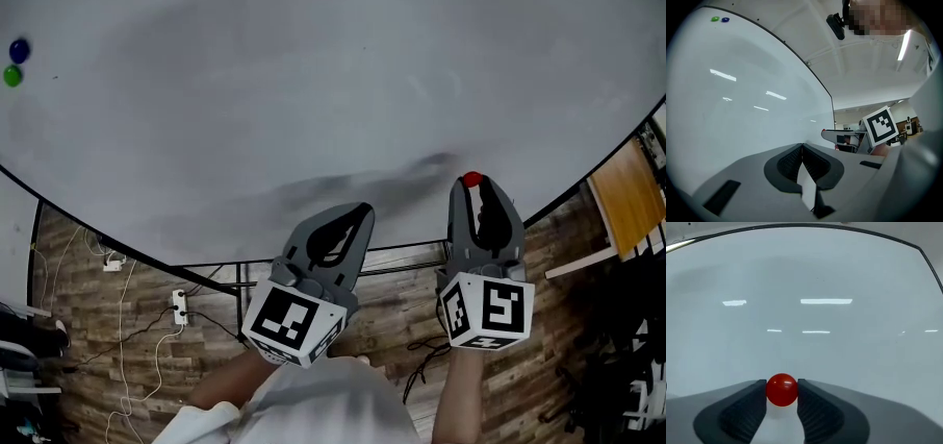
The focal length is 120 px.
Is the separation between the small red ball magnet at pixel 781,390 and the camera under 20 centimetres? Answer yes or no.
yes
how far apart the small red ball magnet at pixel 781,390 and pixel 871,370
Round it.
14 centimetres
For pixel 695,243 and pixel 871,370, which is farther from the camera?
pixel 695,243
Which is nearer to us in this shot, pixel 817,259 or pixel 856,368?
pixel 856,368
